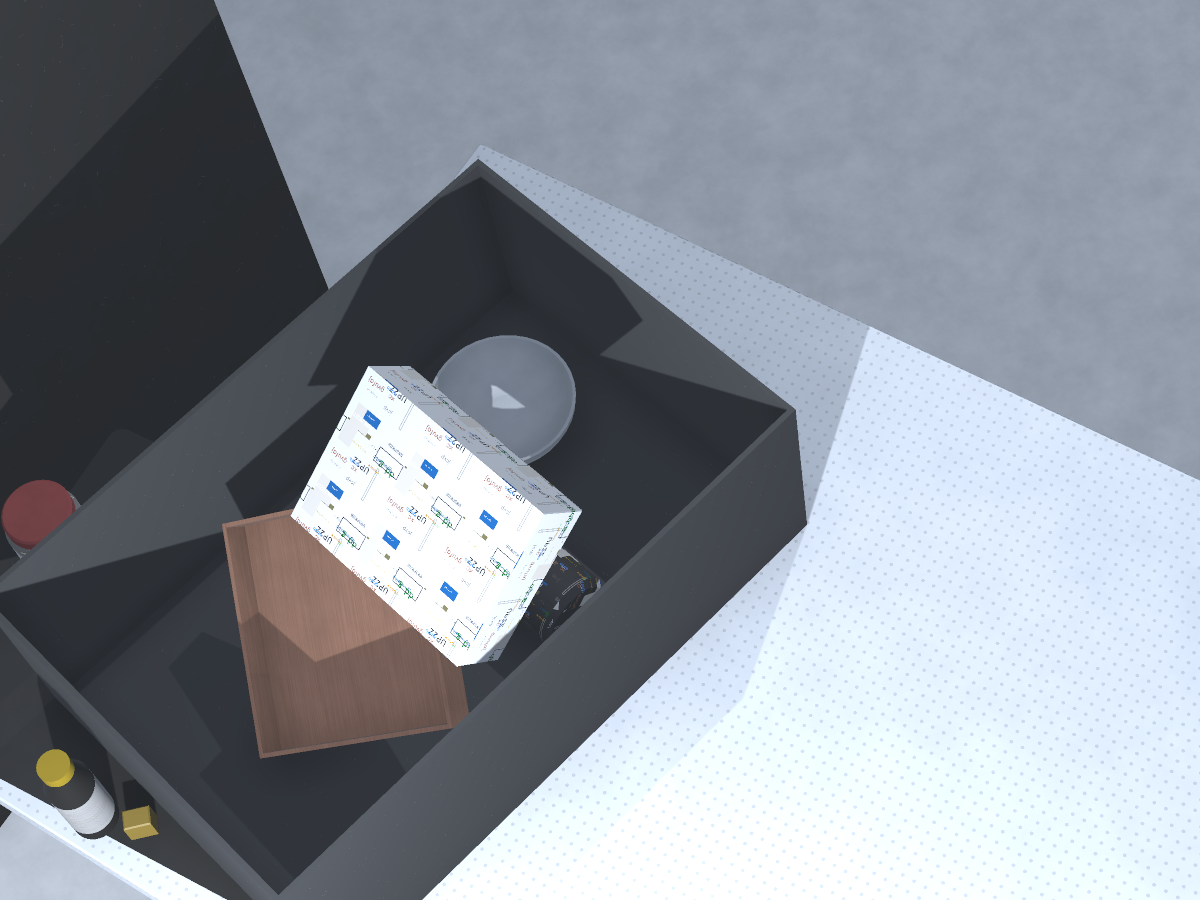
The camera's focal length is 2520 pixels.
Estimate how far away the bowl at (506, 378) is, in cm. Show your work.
Actual span ≈ 12.8 cm
Opposite edges: (467, 346), (566, 428)
Apparent span = √((566 − 467)² + (428 − 346)²) = 129 px
Distance = focal length × actual span ÷ apparent span = 2520 × 12.8 ÷ 129 = 250.0 cm
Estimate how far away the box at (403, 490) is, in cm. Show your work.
Actual span ≈ 22.6 cm
Opposite edges: (334, 433), (532, 598)
Apparent span = √((532 − 334)² + (598 − 433)²) = 258 px
Distance = focal length × actual span ÷ apparent span = 2520 × 22.6 ÷ 258 = 220.7 cm
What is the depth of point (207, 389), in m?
3.068
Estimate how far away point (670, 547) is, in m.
2.141
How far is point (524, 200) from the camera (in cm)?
229.3
